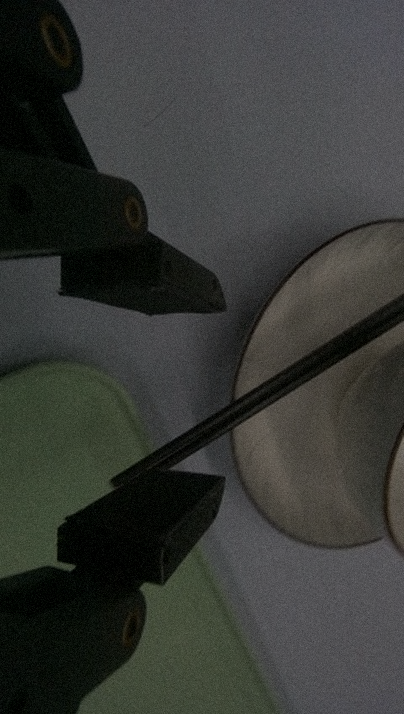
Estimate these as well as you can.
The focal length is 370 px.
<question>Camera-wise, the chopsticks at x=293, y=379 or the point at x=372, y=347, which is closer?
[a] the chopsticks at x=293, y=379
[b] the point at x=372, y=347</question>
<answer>[a]</answer>
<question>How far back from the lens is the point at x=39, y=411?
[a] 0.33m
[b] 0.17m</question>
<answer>[b]</answer>
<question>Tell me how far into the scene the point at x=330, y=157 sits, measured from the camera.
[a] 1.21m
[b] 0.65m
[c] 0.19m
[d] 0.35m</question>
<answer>[c]</answer>
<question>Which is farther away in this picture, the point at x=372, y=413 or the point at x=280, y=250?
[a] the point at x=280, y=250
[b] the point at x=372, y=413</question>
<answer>[a]</answer>
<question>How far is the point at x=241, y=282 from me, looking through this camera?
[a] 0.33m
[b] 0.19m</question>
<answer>[b]</answer>
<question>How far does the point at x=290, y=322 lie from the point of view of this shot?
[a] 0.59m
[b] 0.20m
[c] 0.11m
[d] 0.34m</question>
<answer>[b]</answer>
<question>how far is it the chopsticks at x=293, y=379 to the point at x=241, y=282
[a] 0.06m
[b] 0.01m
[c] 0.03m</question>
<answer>[a]</answer>
